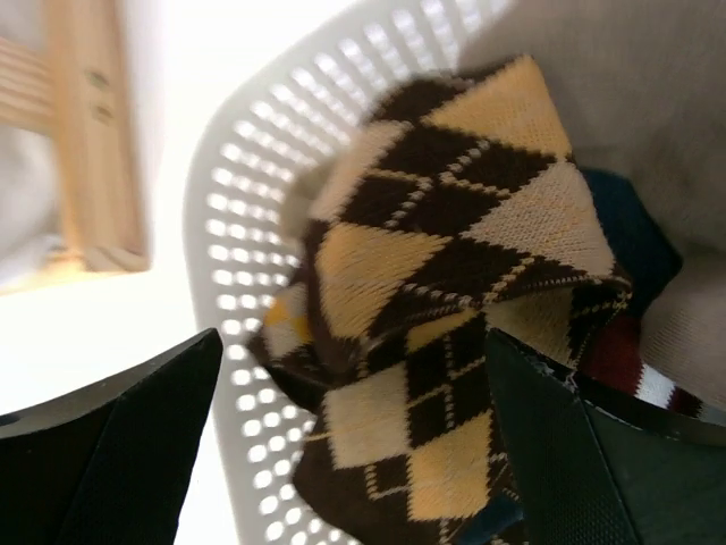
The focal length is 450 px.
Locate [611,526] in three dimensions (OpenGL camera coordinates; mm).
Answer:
(44, -44, -78)

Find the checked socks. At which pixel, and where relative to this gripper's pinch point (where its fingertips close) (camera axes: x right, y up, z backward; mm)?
(455,216), offset (29, 36, 29)

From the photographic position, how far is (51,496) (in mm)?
70

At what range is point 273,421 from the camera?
20.9 cm

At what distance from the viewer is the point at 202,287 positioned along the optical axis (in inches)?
7.64

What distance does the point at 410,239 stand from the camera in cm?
12.2

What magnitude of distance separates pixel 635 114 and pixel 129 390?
0.168 metres

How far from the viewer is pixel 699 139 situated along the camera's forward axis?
13.2 cm

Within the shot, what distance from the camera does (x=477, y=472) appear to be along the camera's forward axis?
165 mm

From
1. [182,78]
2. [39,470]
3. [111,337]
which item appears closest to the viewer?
[39,470]

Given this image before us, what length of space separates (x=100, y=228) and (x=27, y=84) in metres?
0.094

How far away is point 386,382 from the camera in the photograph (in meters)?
0.170

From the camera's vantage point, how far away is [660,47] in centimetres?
12.9

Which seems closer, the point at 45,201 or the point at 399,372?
the point at 399,372

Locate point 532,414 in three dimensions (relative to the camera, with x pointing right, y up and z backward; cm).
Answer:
(4.4, -3.6, -11.4)

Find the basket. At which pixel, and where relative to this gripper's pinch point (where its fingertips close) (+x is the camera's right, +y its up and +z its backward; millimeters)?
(244, 192), offset (-53, 60, -62)

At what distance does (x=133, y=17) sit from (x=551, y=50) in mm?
309

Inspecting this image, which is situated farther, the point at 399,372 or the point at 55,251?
the point at 55,251

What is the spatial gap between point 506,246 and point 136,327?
0.294m
